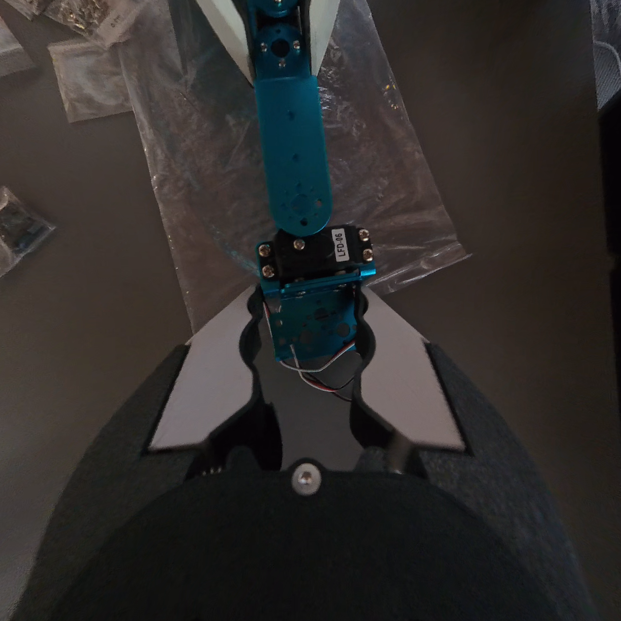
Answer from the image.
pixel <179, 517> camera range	1.8 inches
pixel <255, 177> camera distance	6.8 inches
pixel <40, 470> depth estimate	5.6 inches
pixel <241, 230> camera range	6.6 inches
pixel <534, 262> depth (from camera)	7.1 inches
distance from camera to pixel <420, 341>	3.7 inches
